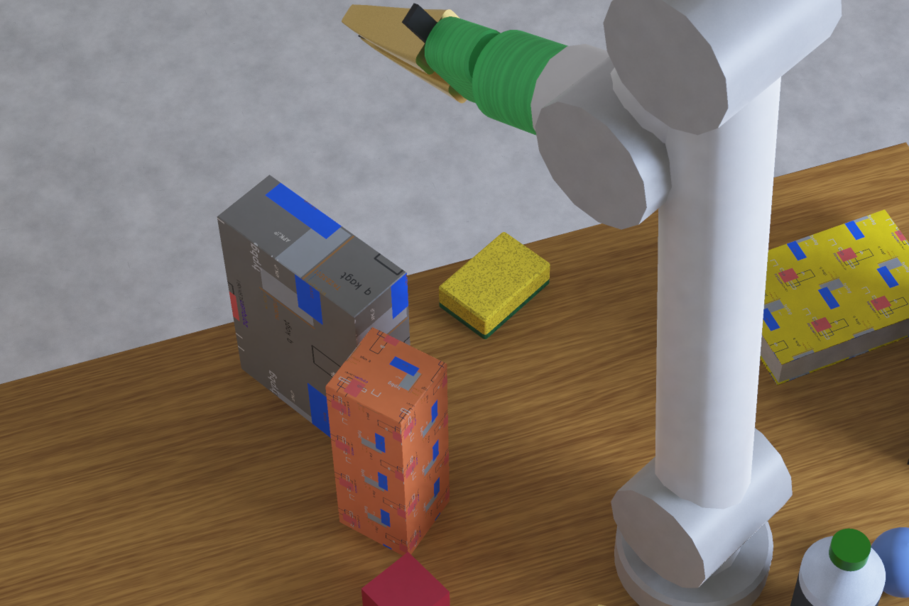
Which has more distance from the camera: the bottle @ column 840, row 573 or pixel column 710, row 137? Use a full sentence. Of pixel column 710, row 137 and the bottle @ column 840, row 573, the one with the larger depth is the bottle @ column 840, row 573.
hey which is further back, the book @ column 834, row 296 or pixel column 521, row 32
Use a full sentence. From the camera's viewpoint, the farther of the book @ column 834, row 296 and pixel column 521, row 32 is the book @ column 834, row 296.
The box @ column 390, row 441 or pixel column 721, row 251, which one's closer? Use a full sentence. For pixel column 721, row 251 versus the box @ column 390, row 441, closer to the camera is pixel column 721, row 251.
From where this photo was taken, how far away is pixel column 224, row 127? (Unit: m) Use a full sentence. The range from the camera to pixel column 224, row 127 is 3.02 m.
